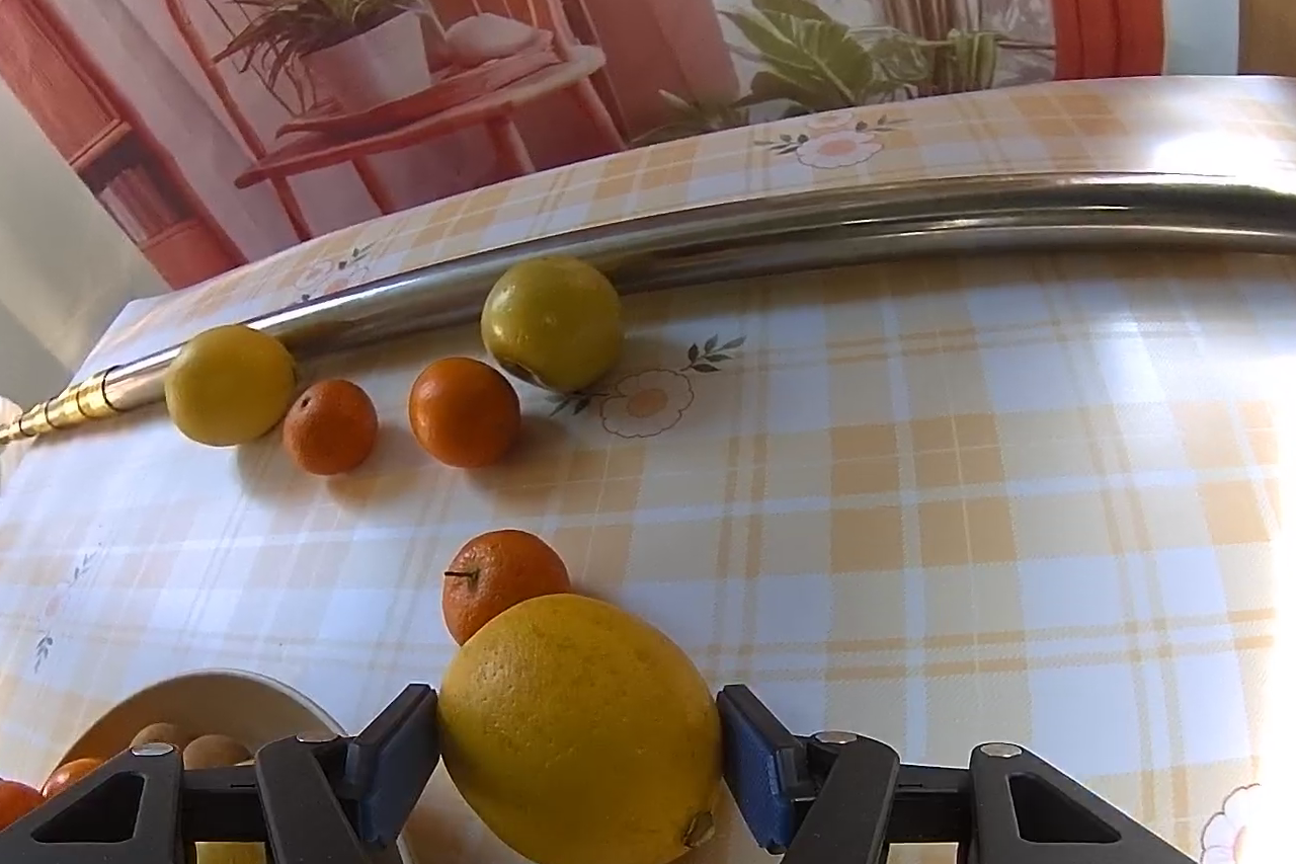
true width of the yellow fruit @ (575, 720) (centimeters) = 4
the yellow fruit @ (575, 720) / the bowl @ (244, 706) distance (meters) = 0.13
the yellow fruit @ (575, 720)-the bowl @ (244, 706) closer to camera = yellow fruit
